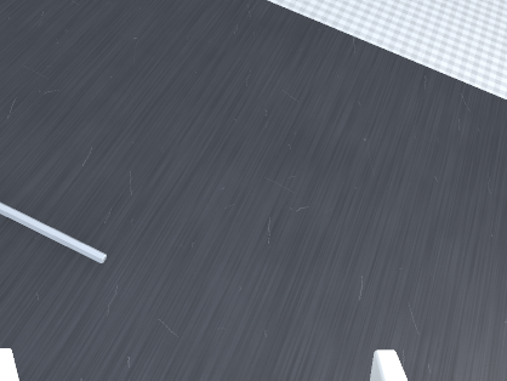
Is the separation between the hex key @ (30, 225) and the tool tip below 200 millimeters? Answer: yes
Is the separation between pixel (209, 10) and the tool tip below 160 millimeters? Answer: no
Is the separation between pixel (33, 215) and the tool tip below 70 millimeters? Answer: no
